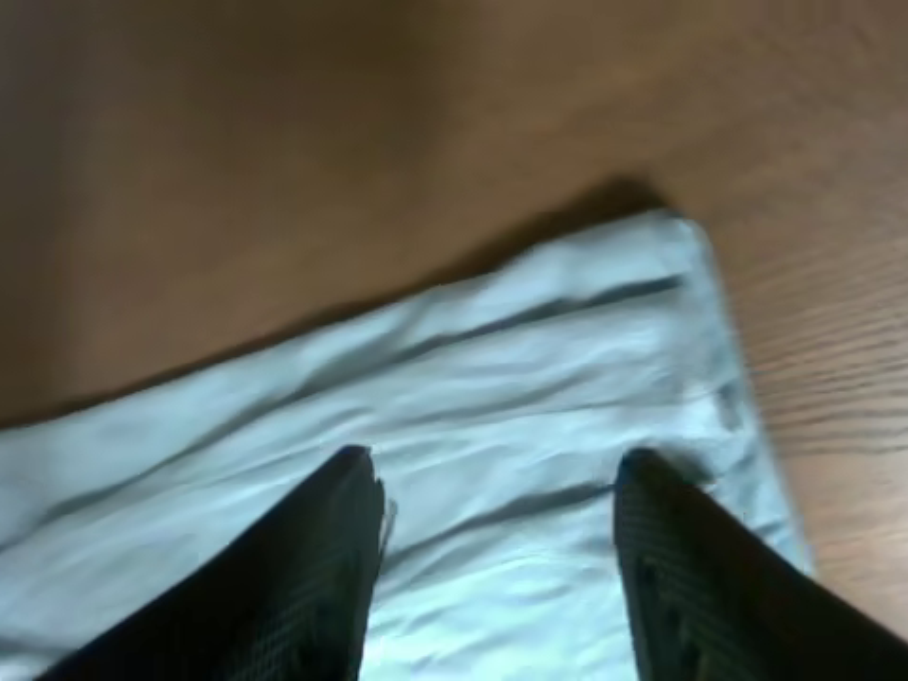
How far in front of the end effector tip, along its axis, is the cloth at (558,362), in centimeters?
Along the gripper's pointing direction, the cloth at (558,362) lies ahead of the fingertips by 10.7 cm.
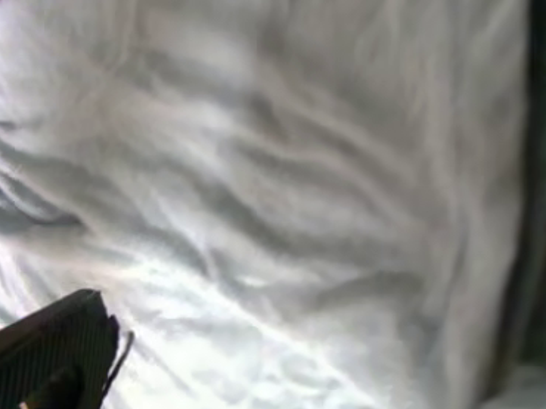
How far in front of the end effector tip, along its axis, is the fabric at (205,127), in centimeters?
Along the gripper's pointing direction, the fabric at (205,127) lies ahead of the fingertips by 8.7 cm.
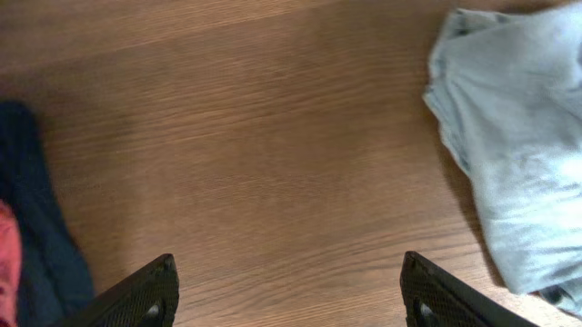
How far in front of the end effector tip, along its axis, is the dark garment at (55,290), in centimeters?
Along the gripper's pointing direction, the dark garment at (55,290) lies ahead of the fingertips by 9.7 cm.
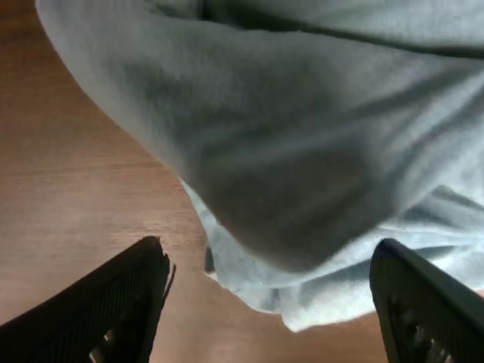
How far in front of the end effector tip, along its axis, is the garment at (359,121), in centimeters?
Along the gripper's pointing direction, the garment at (359,121) lies ahead of the fingertips by 4.8 cm.
